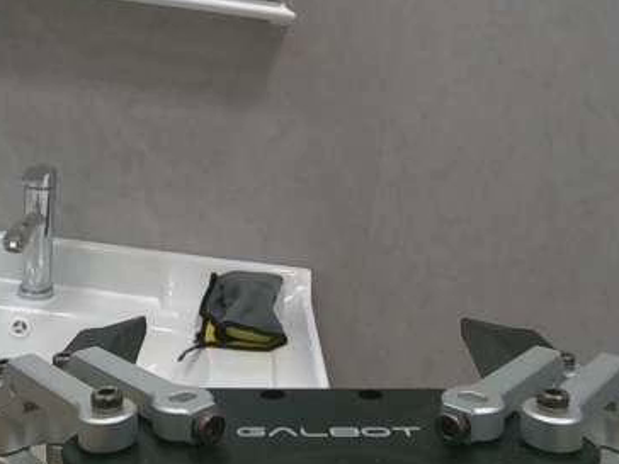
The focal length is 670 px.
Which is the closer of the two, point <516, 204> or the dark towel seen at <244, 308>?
the dark towel seen at <244, 308>

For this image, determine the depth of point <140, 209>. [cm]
101 cm

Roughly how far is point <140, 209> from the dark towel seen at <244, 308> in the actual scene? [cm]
24 cm

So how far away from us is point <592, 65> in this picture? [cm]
103 cm

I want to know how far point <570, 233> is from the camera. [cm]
109 cm

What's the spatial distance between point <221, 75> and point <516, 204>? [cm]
51 cm

